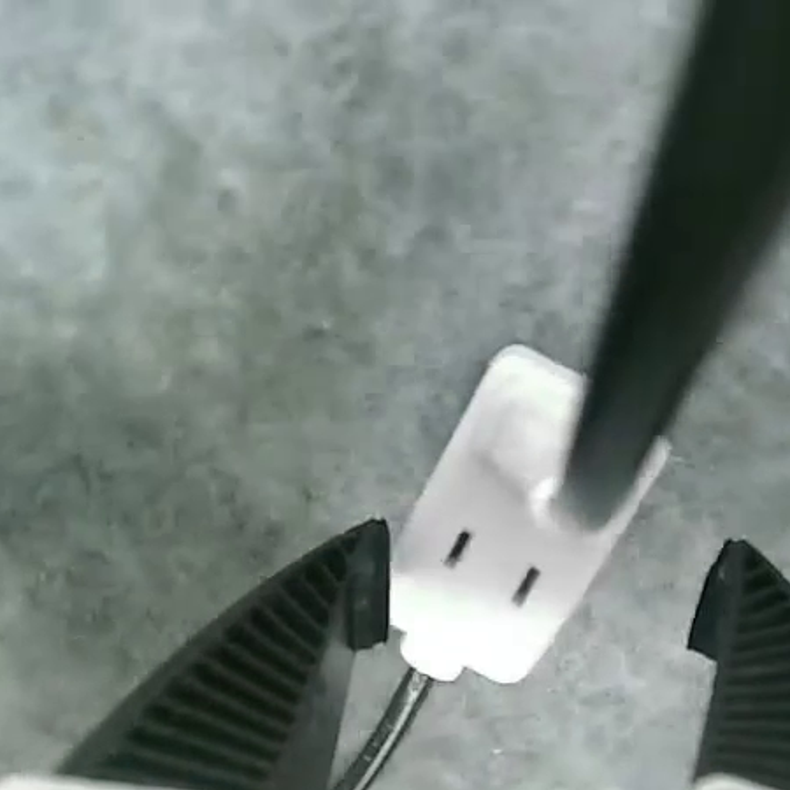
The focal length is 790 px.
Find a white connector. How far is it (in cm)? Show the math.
Position in the image: (490, 571)
Edge pixels: (435, 677), (575, 417)
Apparent size = √((575 - 435)² + (677 - 417)²) = 295 px
Actual size ≈ 5.2 cm
Depth = focal length × actual size / apparent size = 790 × 5.2 / 295 = 13.9 cm
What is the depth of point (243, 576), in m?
0.148
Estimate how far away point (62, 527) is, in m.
0.148
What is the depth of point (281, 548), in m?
0.147
